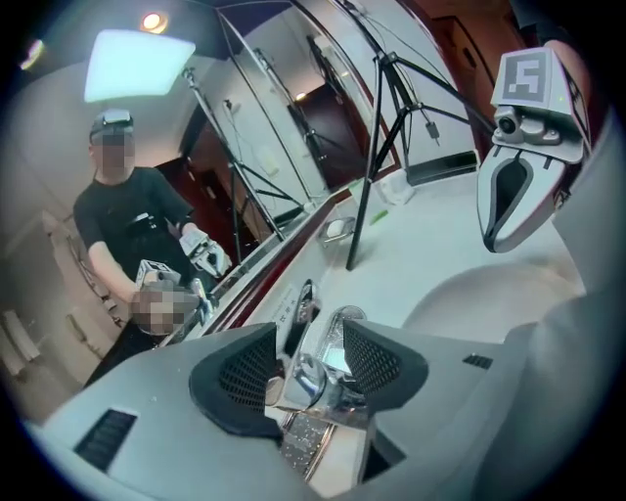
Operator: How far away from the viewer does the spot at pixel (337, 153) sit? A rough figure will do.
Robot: 65 centimeters
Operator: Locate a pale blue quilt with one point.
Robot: The camera can't see the pale blue quilt from here.
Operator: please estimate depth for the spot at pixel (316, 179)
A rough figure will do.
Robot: 75 centimeters
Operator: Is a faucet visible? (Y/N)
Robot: Y
